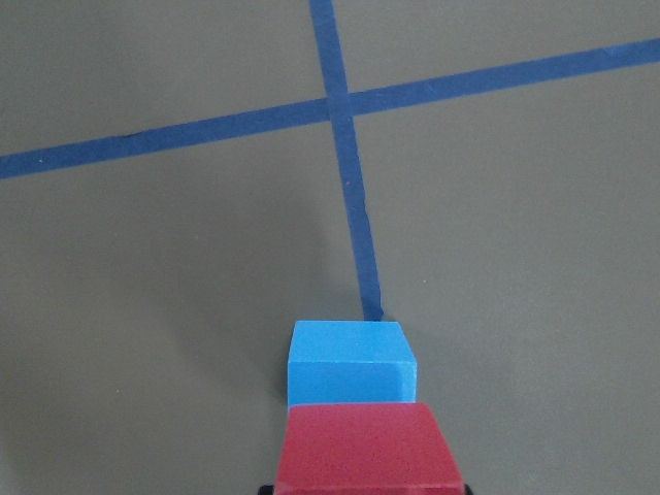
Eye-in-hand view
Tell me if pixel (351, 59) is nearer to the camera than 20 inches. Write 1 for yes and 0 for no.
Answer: 1
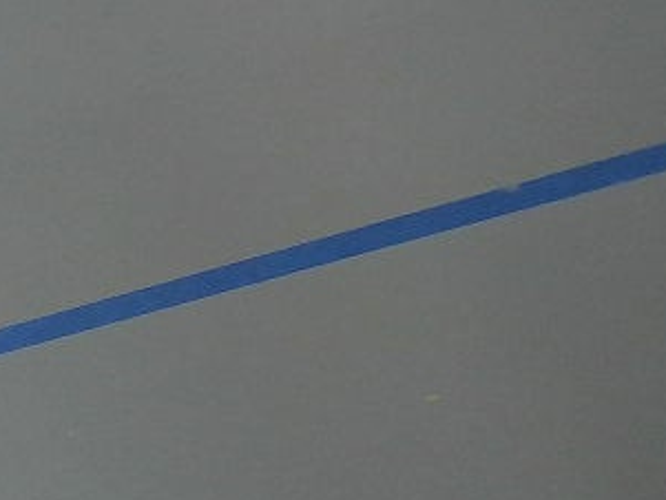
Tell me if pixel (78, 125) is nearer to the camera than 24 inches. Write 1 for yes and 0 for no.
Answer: 1
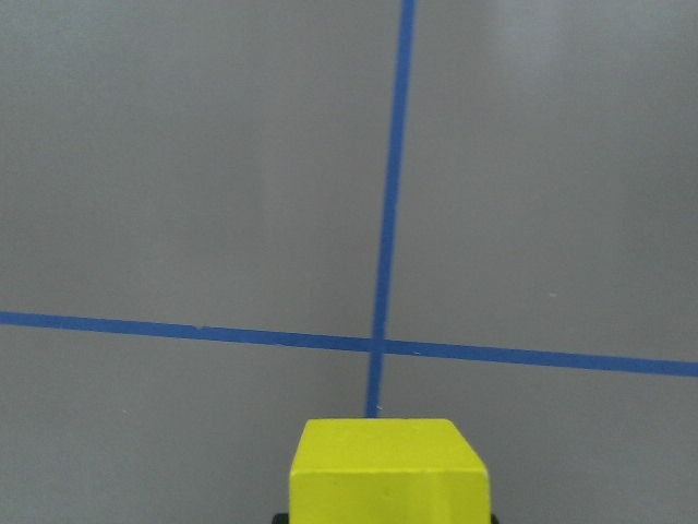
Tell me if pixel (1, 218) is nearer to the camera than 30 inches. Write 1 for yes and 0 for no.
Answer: 1
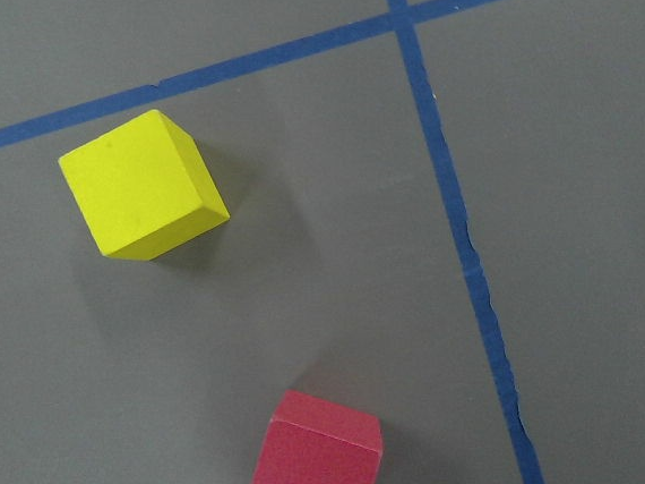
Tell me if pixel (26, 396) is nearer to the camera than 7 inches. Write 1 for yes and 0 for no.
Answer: 0
